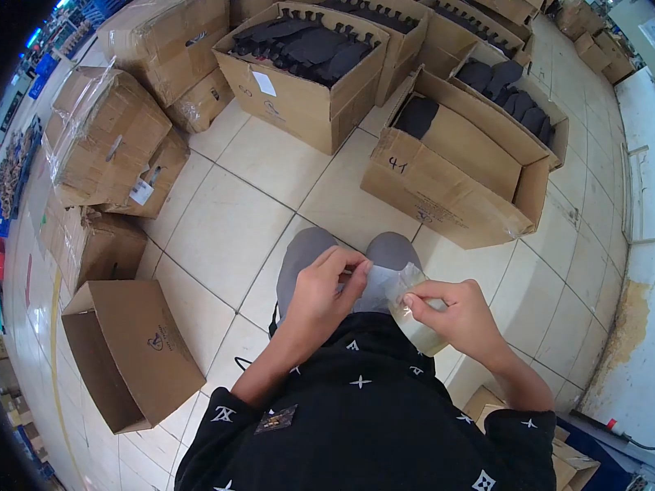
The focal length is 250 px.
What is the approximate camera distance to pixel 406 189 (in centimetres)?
64.6

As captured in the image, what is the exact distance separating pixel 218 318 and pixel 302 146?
0.68m

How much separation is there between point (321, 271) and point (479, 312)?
0.17 meters

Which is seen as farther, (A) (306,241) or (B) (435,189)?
(A) (306,241)

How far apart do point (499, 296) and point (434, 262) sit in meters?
0.32

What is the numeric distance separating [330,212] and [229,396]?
2.108 ft

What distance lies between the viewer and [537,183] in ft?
1.64

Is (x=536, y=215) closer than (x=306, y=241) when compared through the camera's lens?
Yes

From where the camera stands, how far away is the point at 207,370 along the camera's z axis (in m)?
0.79

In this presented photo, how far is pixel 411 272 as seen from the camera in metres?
0.29

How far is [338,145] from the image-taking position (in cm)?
84.6

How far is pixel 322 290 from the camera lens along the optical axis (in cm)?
25.7

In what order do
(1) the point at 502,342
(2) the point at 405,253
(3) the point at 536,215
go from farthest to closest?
1. (2) the point at 405,253
2. (3) the point at 536,215
3. (1) the point at 502,342

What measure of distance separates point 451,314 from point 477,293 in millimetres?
38

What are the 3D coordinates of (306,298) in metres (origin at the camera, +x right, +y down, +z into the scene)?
(-0.023, 0.056, 0.262)

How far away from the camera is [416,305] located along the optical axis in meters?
0.26

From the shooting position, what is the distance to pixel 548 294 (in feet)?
2.54

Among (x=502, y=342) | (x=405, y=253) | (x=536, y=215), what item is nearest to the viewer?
(x=502, y=342)

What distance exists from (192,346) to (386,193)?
0.89 metres

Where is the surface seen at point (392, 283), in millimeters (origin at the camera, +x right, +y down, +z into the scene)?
(78, 46, 294)

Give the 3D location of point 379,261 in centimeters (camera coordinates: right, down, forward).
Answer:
(14.9, 4.5, 70.5)

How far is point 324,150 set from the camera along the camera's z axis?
83.5cm
